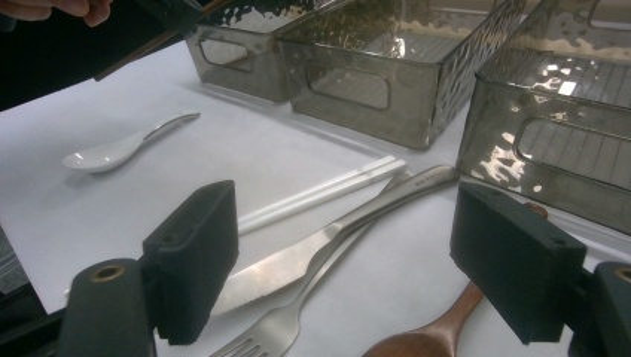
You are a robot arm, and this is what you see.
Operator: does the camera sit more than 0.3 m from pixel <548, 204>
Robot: nope
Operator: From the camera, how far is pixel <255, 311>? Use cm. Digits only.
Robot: 18.4
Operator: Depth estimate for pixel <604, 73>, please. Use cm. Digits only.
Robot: 33.0
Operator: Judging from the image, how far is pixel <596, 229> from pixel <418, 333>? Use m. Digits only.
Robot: 0.134
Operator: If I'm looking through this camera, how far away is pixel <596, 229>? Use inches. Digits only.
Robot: 7.7
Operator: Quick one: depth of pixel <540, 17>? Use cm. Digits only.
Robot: 30.1
